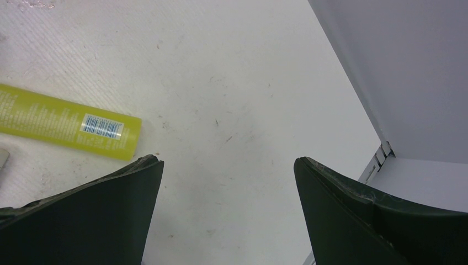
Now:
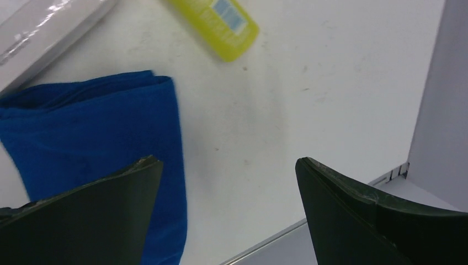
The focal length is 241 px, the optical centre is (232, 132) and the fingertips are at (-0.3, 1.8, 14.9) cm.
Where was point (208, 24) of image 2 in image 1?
[88, 144]
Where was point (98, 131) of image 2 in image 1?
out of view
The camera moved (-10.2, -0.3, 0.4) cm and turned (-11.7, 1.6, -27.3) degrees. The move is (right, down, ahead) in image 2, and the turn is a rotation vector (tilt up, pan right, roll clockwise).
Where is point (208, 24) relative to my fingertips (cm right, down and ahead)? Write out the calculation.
Match in image 1: (88, 144)
Lens distortion: small
With the camera's turn undone = (88, 144) rotated by (11.7, -1.6, 27.3) degrees = (96, 23)
Disparity in x = 96 - 208 = -112 px
Pixels from centre = 96 - 232 = -136 px
Depth = (focal length × move right - pixels from centre × move ahead) / disparity = (241 × (-10.2) - (-136) × 0.4) / (-112) = (-2458.2 - (-54.4)) / (-112) = -2403.8 / (-112) = 21.5 cm
Right of the camera = (x - centre x) × depth / focal length = (208 - 232) × 21.5 / 241 = -2.1 cm
Down from the camera = (y - centre y) × depth / focal length = (24 - 132) × 21.5 / 241 = -9.6 cm
Offset = (right, down, depth) - fingertips = (-2.1, -9.6, 21.5) - (-0.3, 1.8, 14.9) = (-1.8, -11.4, 6.6) cm
Between the fingers? no
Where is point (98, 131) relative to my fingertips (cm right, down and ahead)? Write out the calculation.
Match in image 1: out of view, so can't triangulate
Estimated depth ≈ 22.2 cm
Right of the camera ≈ -12.5 cm
Down from the camera ≈ 0.0 cm
Offset = (right, down, depth) - fingertips = (-12.5, 0.0, 22.2) - (-0.3, 1.8, 14.9) = (-12.2, -1.8, 7.3) cm
Between the fingers? no
